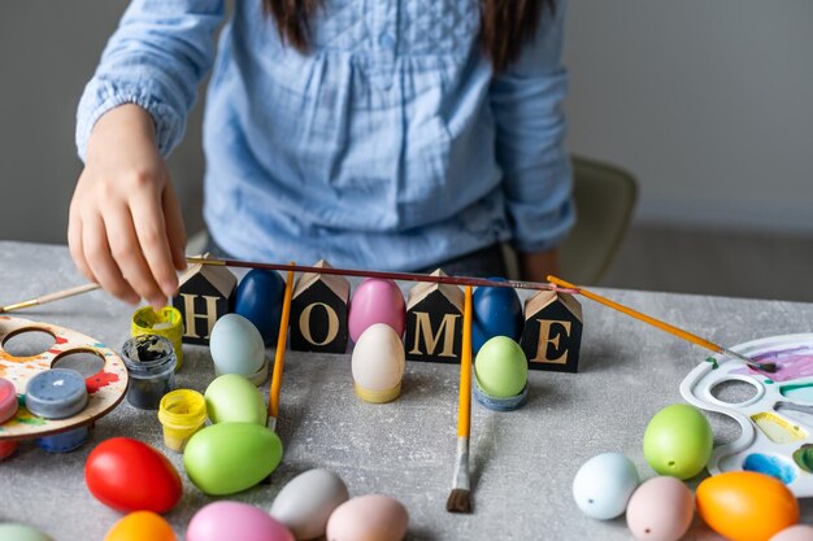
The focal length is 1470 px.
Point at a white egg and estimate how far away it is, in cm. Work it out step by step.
Location: (378, 363)
Edge pixels: (377, 401), (381, 323)
Span in the image = sqrt((381 - 377)^2 + (401 - 323)^2) = 78 px
Actual span: about 5.6 cm
Distance = focal length * actual span / span in the image = 1470 * 5.6 / 78 = 105.5 cm
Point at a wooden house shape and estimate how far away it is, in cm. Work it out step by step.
Location: (320, 312)
Edge pixels: (317, 350), (324, 260)
Span in the image = sqrt((324 - 317)^2 + (350 - 260)^2) = 90 px
Actual span: about 6.9 cm
Distance = focal length * actual span / span in the image = 1470 * 6.9 / 90 = 112.7 cm
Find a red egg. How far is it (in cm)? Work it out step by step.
Location: (131, 476)
Edge pixels: (87, 459), (181, 493)
Span in the image = sqrt((181 - 87)^2 + (493 - 459)^2) = 100 px
Actual span: about 6.4 cm
Distance = focal length * actual span / span in the image = 1470 * 6.4 / 100 = 94.1 cm
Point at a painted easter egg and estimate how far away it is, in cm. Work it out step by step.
Location: (231, 457)
Edge pixels: (185, 467), (281, 445)
Span in the image = sqrt((281 - 185)^2 + (467 - 445)^2) = 98 px
Actual span: about 6.5 cm
Distance = focal length * actual span / span in the image = 1470 * 6.5 / 98 = 97.5 cm
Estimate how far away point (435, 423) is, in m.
1.051
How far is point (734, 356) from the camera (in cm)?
110.9
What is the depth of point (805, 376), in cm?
109.0
